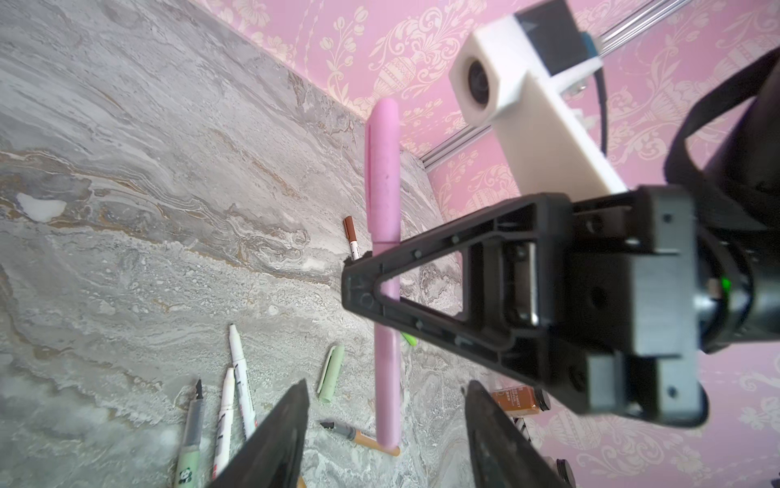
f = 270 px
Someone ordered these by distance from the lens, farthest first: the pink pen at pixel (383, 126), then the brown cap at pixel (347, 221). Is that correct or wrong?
Wrong.

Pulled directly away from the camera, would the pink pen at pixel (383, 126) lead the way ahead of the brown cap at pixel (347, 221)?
No.

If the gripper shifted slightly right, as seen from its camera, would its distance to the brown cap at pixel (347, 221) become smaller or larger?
Larger.

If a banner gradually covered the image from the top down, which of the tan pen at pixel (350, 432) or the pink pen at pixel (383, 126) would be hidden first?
The pink pen.

